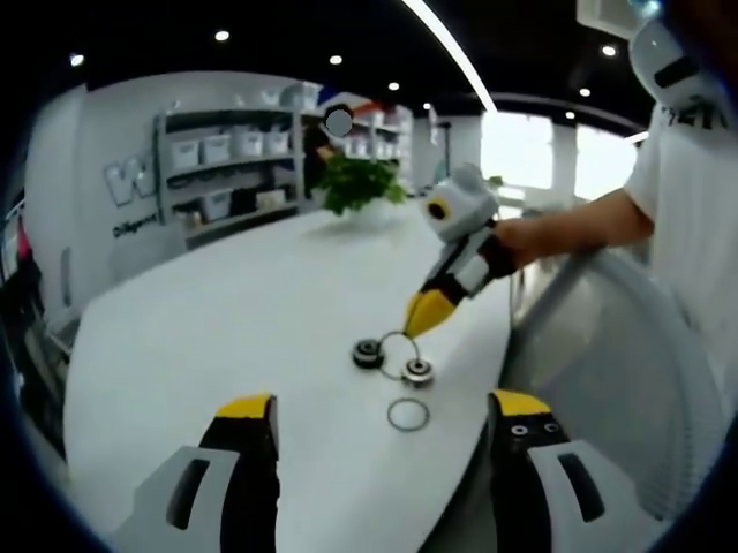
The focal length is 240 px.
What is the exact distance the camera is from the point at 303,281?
54.3 centimetres

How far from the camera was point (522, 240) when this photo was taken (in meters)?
0.243

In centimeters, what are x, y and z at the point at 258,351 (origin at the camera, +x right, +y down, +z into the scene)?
(-17.6, 10.1, 32.6)

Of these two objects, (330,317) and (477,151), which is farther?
(477,151)

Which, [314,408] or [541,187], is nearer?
[314,408]

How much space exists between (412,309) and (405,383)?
0.336 ft

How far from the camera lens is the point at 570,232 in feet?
0.778

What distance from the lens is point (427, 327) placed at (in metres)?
0.215

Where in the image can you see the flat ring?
(407, 416)

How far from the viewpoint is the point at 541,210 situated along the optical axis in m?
0.933

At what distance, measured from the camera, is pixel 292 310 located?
1.412 ft

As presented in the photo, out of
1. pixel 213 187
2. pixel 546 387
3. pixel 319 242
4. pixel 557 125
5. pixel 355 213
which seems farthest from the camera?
pixel 557 125

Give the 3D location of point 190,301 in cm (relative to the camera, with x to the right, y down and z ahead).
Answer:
(-44.6, 4.1, 46.4)

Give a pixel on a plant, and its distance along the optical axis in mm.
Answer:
[358,180], 839 mm

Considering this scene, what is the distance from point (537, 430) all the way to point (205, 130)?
294.3 centimetres

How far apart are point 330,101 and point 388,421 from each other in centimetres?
399.8

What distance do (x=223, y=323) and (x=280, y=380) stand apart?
20.6cm

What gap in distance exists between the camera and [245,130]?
2.040m

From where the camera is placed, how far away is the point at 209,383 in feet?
0.845
